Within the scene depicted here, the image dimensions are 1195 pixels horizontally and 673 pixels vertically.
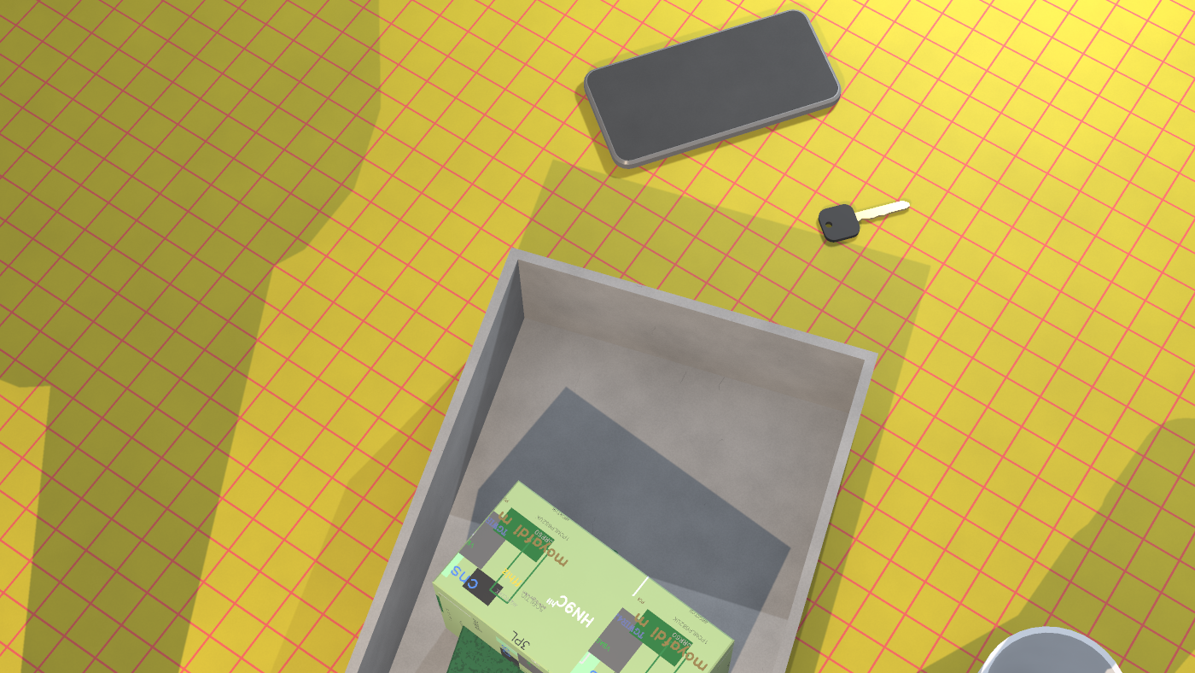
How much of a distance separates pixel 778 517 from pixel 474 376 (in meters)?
0.182

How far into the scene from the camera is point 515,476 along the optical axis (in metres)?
1.019

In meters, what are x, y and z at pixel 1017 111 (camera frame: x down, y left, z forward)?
(-0.133, -0.248, 1.115)

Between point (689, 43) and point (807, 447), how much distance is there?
265mm

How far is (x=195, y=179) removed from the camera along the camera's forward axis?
3.616 feet

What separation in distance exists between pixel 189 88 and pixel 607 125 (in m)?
0.253

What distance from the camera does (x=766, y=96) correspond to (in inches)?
43.76

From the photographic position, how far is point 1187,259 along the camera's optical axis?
1072mm

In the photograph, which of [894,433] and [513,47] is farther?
[513,47]

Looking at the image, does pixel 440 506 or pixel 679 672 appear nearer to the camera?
pixel 679 672

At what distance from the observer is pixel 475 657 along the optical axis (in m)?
0.938

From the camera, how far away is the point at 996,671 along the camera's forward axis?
93.8 centimetres

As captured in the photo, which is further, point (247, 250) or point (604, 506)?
point (247, 250)

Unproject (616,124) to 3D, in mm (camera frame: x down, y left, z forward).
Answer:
(-124, -11, 1105)

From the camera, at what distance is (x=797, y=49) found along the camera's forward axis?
1.125 m

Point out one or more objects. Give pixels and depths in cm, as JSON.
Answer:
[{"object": "key", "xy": [850, 219], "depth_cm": 108.2}]

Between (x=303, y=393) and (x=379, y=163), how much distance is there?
150mm

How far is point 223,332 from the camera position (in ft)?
3.479
